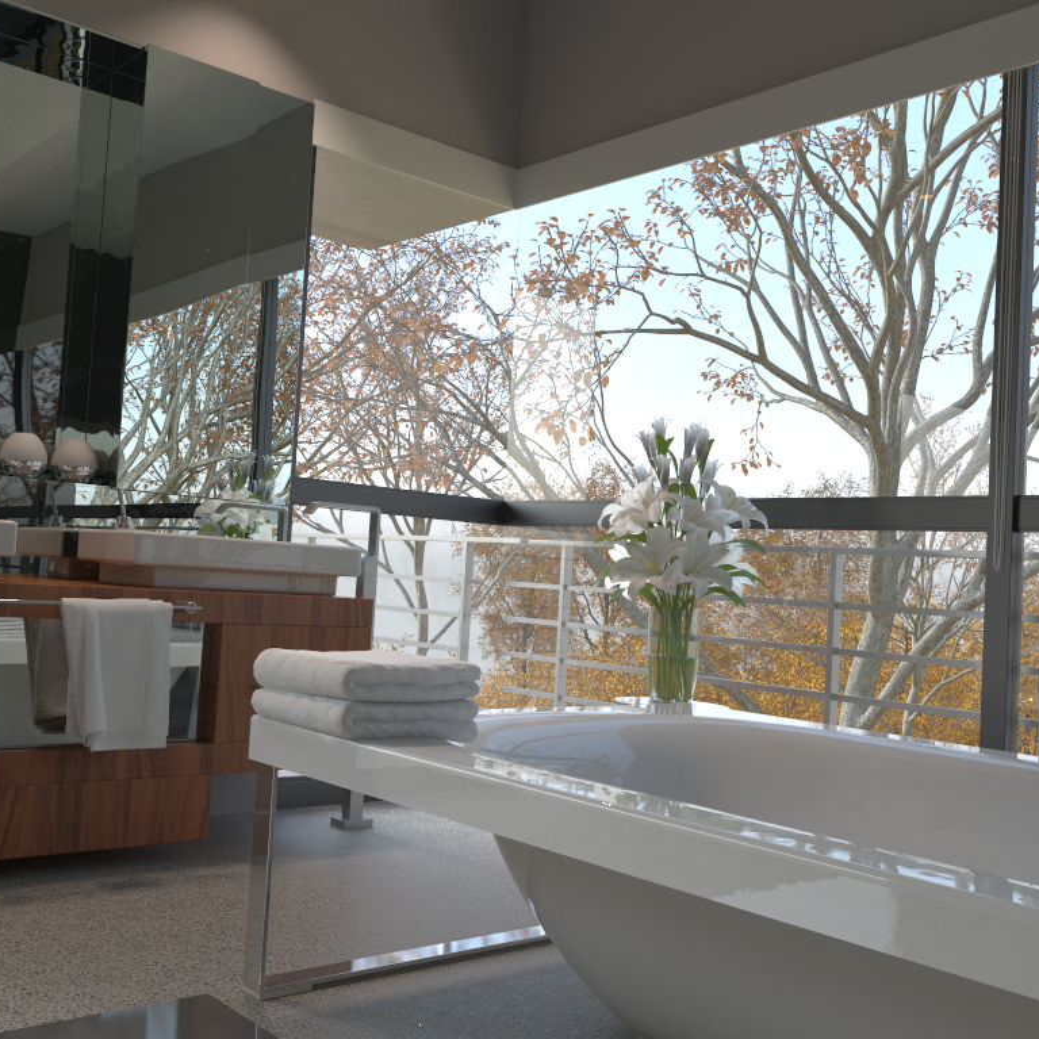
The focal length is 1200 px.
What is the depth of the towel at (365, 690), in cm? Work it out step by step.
Endpoints: (252, 698), (477, 704)
Real size ≈ 41.2 cm
Size in the image = √((477 − 252)² + (704 − 698)²) = 225 px
Depth = focal length × real size / size in the image = 1200 × 41.2 / 225 = 219.7 cm
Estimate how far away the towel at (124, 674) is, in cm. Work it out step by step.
Endpoints: (117, 598), (116, 749)
Real size ≈ 36.7 cm
Size in the image = √((117 − 116)² + (749 − 598)²) = 151 px
Depth = focal length × real size / size in the image = 1200 × 36.7 / 151 = 291.7 cm
